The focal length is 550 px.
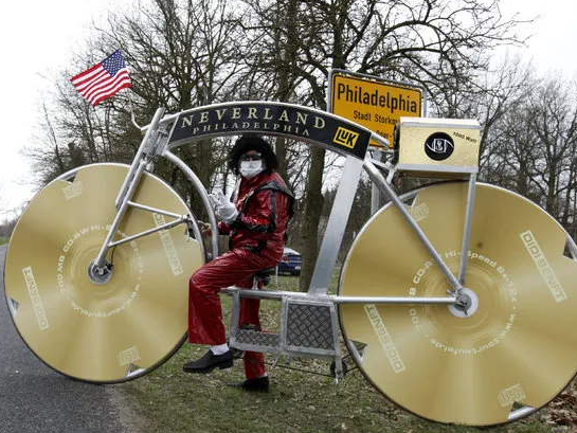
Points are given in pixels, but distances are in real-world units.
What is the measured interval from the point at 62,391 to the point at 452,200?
11.4 ft

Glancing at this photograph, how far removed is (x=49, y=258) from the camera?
4.57 meters

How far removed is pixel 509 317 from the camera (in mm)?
4006

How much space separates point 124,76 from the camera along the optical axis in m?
4.97

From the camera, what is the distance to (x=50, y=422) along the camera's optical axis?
12.6 feet

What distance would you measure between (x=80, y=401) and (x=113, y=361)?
38cm

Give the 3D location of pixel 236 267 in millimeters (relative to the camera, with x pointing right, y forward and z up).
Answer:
(-387, 4101, -378)

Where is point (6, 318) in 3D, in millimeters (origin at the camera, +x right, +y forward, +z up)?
(-4355, 8440, -1572)

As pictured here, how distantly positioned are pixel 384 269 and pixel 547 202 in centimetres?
4245

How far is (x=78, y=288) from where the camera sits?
4.52 m

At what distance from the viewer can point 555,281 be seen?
3.99 metres

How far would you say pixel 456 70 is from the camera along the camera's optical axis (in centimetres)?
1163

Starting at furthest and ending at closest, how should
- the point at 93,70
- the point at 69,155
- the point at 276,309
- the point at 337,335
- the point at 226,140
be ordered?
1. the point at 69,155
2. the point at 226,140
3. the point at 276,309
4. the point at 93,70
5. the point at 337,335

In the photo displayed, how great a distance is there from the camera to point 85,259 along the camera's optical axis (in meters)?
4.53

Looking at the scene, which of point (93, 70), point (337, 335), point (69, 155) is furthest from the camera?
point (69, 155)

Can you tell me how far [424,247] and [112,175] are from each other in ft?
8.55

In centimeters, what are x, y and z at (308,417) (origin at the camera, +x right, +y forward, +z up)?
(16, 445, -162)

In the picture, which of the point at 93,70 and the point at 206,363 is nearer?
the point at 206,363

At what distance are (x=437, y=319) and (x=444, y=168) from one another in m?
1.10

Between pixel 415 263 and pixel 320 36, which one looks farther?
pixel 320 36

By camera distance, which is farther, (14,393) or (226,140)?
(226,140)

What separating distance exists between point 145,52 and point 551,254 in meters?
20.6

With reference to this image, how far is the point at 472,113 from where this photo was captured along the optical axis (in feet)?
52.9
